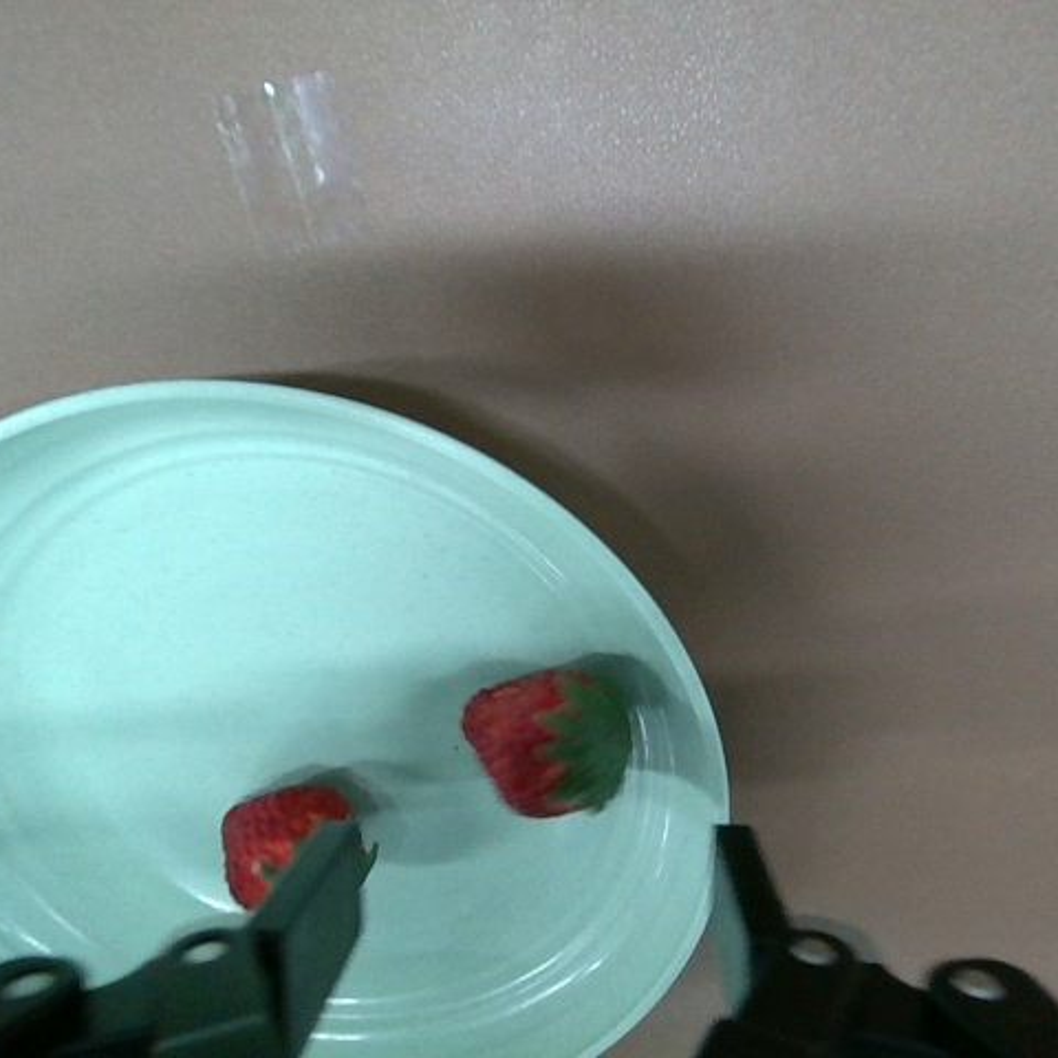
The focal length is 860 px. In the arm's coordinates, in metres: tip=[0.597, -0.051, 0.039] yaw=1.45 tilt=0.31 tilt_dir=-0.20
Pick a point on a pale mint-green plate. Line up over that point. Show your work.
Pale mint-green plate: at (122, 552)
Spot straight below the gripper: (541, 801)
Offset right in the image ≈ -0.090 m
Offset up in the image ≈ 0.050 m
Image right, in the arm's axes = (cos(yaw), sin(yaw)) = (cos(1.45), sin(1.45)) = (0.121, 0.993)
Image up, in the arm's axes = (-sin(yaw), cos(yaw)) = (-0.993, 0.121)
Move = offset right × image right + offset up × image up = -0.090 × (0.121, 0.993) + 0.050 × (-0.993, 0.121) = (-0.061, -0.083) m
New position = tip + move = (0.597, -0.051) + (-0.061, -0.083) = (0.536, -0.134) m
Distance to move = √((-0.061)² + (-0.083)²) = 0.103 m
Already lined up (within 0.02 m)? 0.103 ≥ 0.02, so no
